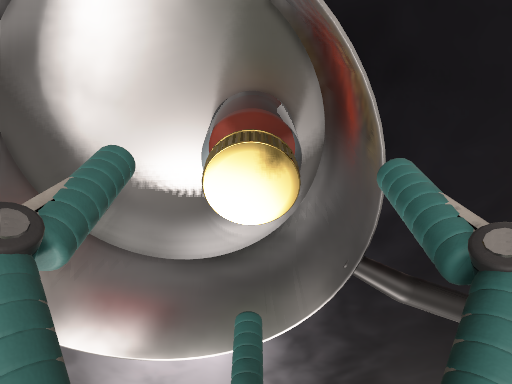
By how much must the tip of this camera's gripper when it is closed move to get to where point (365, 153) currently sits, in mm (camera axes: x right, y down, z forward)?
(64, -37, 51)

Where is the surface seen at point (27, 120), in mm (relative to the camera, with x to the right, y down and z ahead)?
(-189, -59, 257)

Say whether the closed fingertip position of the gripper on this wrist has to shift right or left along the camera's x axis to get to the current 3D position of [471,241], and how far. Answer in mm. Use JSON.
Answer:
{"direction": "right", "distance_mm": 50}

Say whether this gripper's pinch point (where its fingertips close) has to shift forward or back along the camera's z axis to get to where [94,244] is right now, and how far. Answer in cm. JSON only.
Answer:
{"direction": "forward", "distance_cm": 19.0}

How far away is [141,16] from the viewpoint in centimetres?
21.7

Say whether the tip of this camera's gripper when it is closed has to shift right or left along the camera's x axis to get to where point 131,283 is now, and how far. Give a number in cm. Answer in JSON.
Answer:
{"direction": "left", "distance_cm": 12.3}

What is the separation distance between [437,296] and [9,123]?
0.349 meters

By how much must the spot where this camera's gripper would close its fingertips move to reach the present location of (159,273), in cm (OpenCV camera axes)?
(-10.0, 7.0, 19.6)

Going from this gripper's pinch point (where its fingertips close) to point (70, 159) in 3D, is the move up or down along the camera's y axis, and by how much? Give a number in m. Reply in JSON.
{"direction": "up", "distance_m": 0.044}

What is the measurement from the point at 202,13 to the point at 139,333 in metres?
0.263

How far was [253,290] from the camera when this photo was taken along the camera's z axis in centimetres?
28.6

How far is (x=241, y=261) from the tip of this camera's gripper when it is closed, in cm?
20.0

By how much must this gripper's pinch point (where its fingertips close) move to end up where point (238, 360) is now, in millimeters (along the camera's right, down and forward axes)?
(-7, 58, 7)

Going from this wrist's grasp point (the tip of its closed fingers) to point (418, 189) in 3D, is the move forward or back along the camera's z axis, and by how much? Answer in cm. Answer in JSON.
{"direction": "back", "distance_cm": 3.7}

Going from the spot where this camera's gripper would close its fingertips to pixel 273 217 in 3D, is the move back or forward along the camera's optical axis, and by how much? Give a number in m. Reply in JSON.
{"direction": "forward", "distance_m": 0.070}

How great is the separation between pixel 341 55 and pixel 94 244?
29.3 cm

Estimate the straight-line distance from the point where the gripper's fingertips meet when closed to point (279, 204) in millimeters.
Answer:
67

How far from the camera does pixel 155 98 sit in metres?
0.248

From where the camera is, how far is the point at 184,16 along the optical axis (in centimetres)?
21.7

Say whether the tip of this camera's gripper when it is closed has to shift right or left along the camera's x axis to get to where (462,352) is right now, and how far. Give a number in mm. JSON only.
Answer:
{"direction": "right", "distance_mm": 39}
